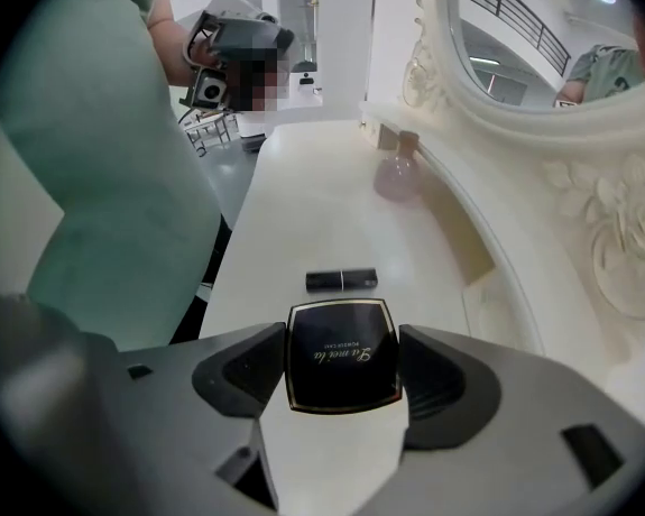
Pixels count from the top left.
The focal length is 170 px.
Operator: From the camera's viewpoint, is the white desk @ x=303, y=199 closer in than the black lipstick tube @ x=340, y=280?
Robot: no
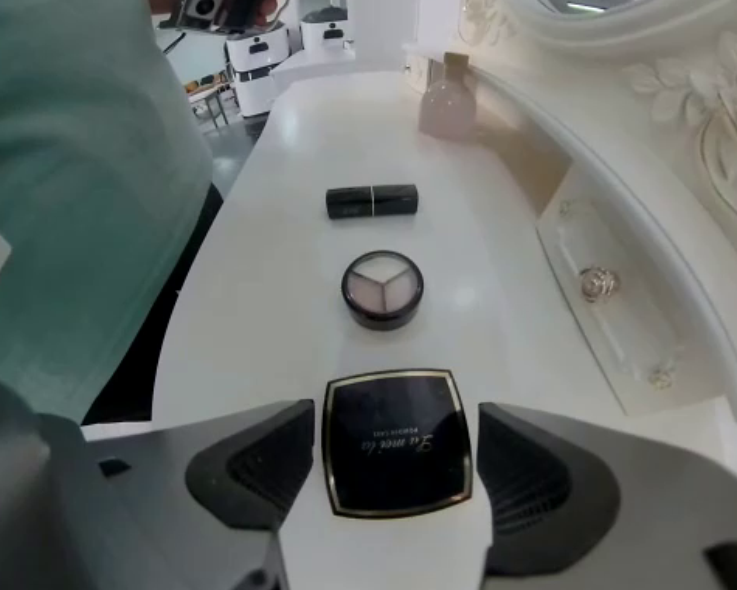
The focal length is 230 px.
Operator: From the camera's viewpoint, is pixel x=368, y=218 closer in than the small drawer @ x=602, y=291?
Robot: no
